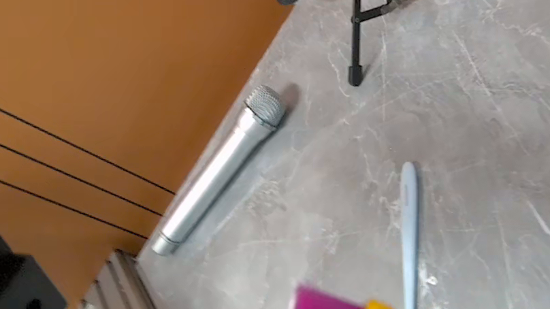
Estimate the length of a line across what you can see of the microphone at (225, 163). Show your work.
Physical size ≈ 23.5 cm
Edge pixels: (163, 254), (275, 92)
Size in pixels = sqrt((275 - 163)^2 + (254 - 92)^2) = 197 px
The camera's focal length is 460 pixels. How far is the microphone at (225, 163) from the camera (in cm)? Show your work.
Distance = focal length * physical size / size in pixels = 460 * 23.5 / 197 = 54.9 cm
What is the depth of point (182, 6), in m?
0.643
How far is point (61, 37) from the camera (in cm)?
56.6
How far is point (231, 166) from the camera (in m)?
0.553
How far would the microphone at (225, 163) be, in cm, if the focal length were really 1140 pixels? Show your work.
Distance = focal length * physical size / size in pixels = 1140 * 23.5 / 197 = 136.0 cm
